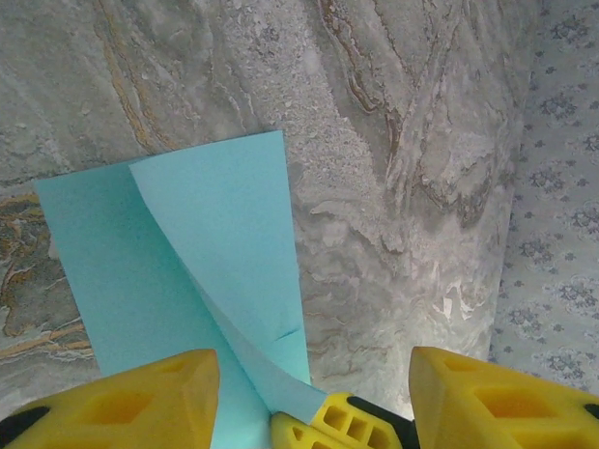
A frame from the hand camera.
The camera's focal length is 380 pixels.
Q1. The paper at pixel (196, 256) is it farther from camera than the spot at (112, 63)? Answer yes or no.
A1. yes

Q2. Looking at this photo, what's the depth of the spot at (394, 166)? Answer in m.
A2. 0.263m

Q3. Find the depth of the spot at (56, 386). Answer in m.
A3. 0.117m

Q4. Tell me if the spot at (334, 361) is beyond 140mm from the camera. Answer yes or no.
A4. yes

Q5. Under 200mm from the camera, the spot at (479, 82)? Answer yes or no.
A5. no

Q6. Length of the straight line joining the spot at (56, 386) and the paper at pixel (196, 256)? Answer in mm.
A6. 61mm

